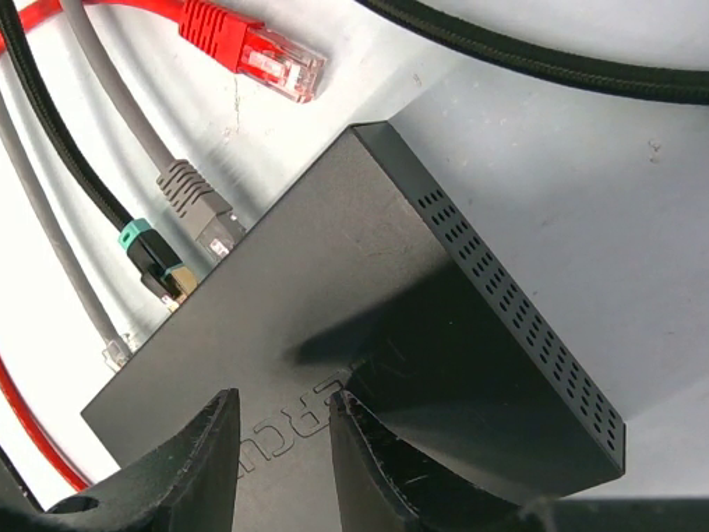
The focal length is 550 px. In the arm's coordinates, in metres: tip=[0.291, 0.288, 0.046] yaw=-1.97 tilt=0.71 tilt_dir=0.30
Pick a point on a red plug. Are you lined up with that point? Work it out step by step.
Red plug: at (237, 41)
Going straight down, the gripper lands at: (303, 386)
Offset right in the picture: about -0.027 m
Offset up in the picture: about 0.093 m
Picture right, in the arm's axes = (cos(yaw), sin(yaw)) = (cos(-1.97), sin(-1.97)) = (-0.389, -0.921)
Picture up, in the arm's axes = (-sin(yaw), cos(yaw)) = (0.921, -0.389)
Move = offset right * picture right + offset up * picture up = -0.027 * (-0.389, -0.921) + 0.093 * (0.921, -0.389) = (0.096, -0.011) m
Target = tip + move = (0.291, 0.288) + (0.096, -0.011) = (0.387, 0.277) m
Length of the move = sqrt(0.096^2 + (-0.011)^2) = 0.097 m
Lined up (within 0.02 m)? 0.097 >= 0.02, so no
